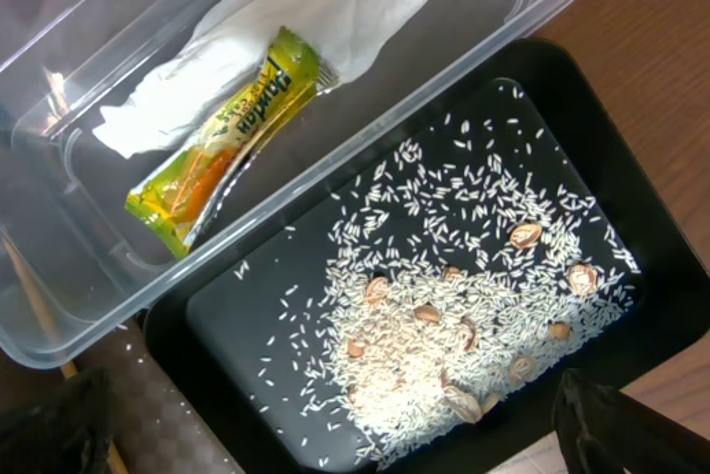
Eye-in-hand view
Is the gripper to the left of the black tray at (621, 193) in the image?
yes
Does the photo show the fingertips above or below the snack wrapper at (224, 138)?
below
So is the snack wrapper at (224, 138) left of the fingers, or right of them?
left
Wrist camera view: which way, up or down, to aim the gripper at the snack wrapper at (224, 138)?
up
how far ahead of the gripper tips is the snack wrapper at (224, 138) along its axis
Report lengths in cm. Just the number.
17.0
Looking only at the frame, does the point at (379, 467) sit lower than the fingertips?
yes
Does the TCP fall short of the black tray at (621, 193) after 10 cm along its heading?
yes
